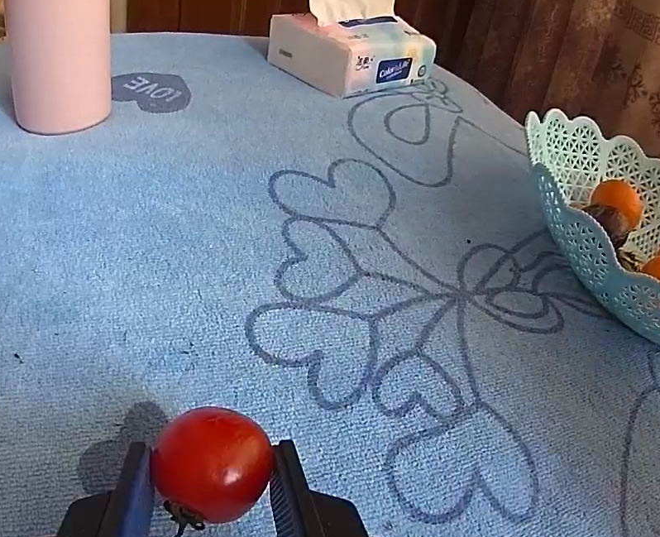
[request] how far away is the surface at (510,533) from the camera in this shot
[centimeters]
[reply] 14.9 cm
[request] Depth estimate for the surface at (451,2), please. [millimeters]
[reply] 1113 mm
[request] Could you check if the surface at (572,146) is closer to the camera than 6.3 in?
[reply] No
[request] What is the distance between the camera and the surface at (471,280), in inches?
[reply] 9.7 in
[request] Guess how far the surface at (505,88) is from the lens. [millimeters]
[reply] 911 mm
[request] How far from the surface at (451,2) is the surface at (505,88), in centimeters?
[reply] 36.1 cm
